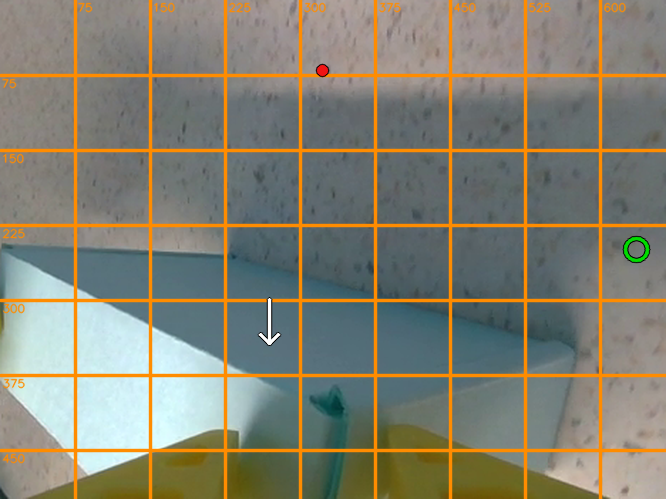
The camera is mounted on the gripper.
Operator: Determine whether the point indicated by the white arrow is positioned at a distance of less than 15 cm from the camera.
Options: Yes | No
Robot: Yes
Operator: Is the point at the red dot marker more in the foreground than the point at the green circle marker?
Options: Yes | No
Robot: No
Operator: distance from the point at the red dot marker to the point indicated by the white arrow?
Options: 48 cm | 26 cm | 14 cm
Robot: 14 cm
